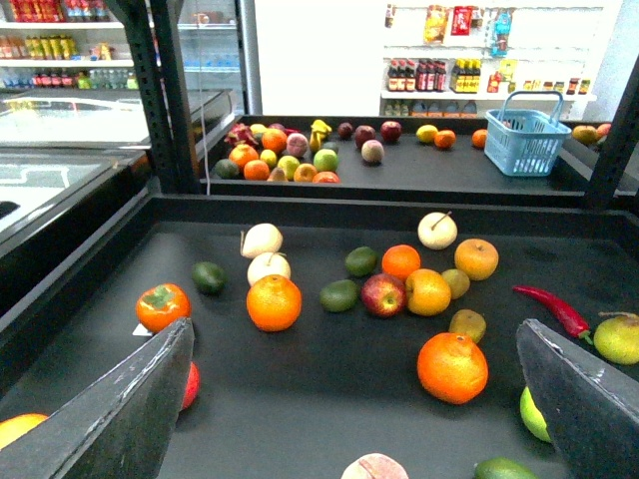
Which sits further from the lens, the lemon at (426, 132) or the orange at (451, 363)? The lemon lies farther out.
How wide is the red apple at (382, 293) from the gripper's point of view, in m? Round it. Somewhere near 0.08 m.
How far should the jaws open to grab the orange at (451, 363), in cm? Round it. Best guess: 9 cm.
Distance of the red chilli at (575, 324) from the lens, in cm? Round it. The depth is 68 cm.
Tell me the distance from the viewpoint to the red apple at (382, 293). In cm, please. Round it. About 71 cm from the camera.
